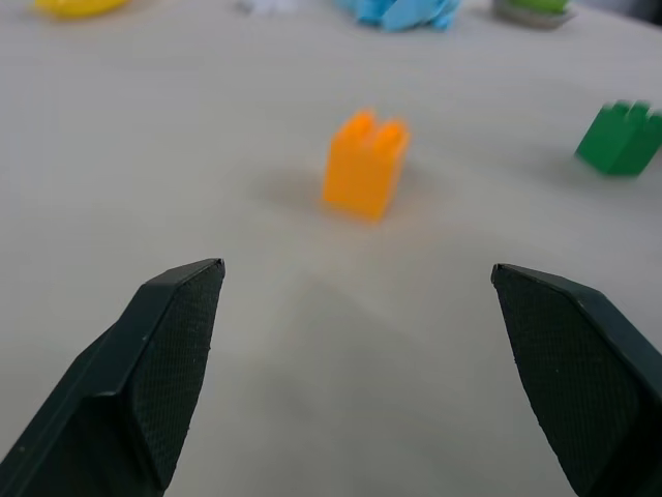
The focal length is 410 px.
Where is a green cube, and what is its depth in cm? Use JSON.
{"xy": [622, 140], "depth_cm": 25.2}
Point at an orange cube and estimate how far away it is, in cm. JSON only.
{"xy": [366, 154], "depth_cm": 18.1}
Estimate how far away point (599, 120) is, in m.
0.27
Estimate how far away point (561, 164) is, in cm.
27.3
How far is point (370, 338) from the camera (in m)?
0.14
